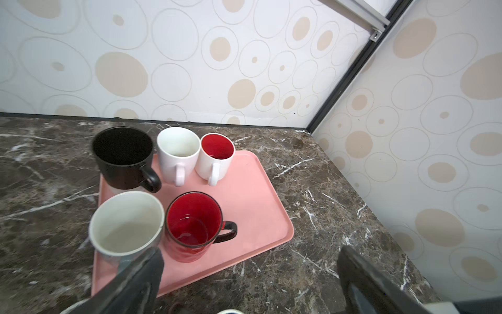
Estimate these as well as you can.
**Question:** Quick one: left or right to back the gripper off from the white mug located at column 178, row 143?
A) right
B) left
**Answer:** A

**Question:** If you had to move the red mug located at column 194, row 225 by hand to line it up with the gripper, which sideways direction in the image would you move it?
A) left
B) right
**Answer:** B

**Question:** So, is the pink tray located at column 244, row 194 currently right of my fingers?
A) No
B) Yes
**Answer:** A

**Question:** To head to the white mug located at column 178, row 143, should the pink tray located at column 244, row 194 move down or up in the image?
A) up
B) down
**Answer:** A

**Question:** Which way, up or down in the image, would the red mug located at column 194, row 225 have to slide to end up at the white mug located at column 178, row 143?
A) up
B) down
**Answer:** A

**Question:** Quick check: if the gripper pushes 10 cm straight ahead, do the fingertips stop short of the pink tray located at column 244, row 194?
A) No
B) Yes
**Answer:** B

